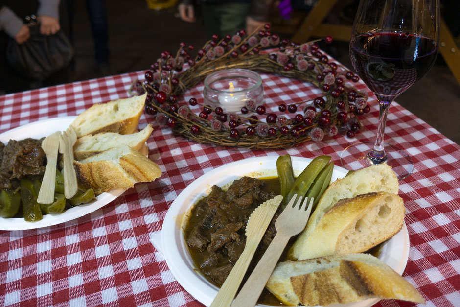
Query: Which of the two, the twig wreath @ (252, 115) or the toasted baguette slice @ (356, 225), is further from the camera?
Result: twig wreath
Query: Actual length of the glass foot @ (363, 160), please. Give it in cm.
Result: 8.3
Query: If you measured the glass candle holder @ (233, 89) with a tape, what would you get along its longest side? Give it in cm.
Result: 7.8
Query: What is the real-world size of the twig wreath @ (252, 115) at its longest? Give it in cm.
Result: 30.2
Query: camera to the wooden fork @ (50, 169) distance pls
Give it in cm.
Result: 54.2
